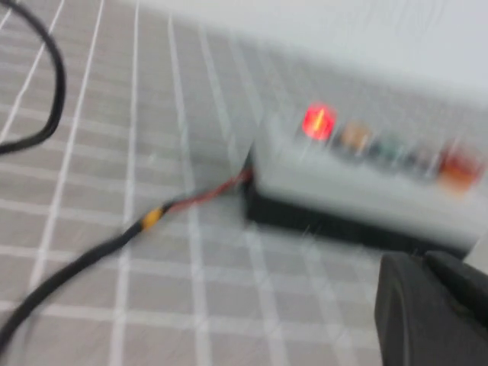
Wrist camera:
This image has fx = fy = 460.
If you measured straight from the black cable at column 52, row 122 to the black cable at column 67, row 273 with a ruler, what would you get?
Around 10.5 centimetres.
